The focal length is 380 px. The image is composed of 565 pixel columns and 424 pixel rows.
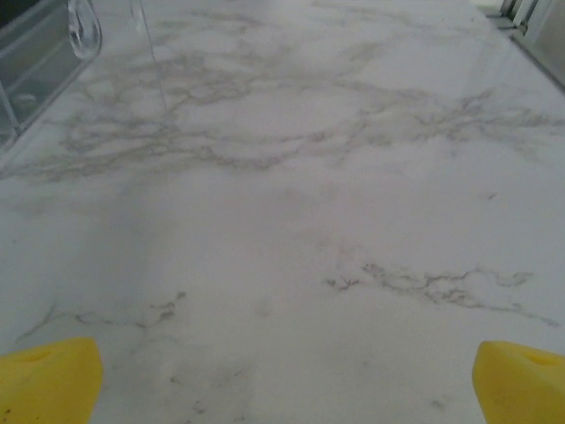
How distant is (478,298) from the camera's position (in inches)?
6.59

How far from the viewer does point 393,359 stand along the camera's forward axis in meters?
0.149

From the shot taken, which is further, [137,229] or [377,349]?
[137,229]

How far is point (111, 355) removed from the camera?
147mm

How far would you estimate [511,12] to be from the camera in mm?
424

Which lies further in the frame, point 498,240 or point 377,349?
point 498,240

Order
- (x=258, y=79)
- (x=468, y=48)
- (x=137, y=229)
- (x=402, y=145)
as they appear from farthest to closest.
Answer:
(x=468, y=48) → (x=258, y=79) → (x=402, y=145) → (x=137, y=229)

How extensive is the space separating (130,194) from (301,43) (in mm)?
205

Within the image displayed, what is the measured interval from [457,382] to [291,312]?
0.228 feet

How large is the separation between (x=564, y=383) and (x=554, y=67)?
39.0cm

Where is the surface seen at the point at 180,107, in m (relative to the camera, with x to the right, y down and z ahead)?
(-0.070, -0.071, 0.258)

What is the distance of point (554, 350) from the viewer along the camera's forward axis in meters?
0.153

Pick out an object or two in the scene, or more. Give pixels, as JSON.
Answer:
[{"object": "clear rack", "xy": [25, 66]}]

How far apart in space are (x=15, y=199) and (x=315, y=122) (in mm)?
179

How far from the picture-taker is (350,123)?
0.251 metres

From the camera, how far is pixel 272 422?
0.133 meters

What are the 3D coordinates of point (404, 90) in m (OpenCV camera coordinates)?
(0.090, -0.090, 0.280)

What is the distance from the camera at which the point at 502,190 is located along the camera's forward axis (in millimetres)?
213
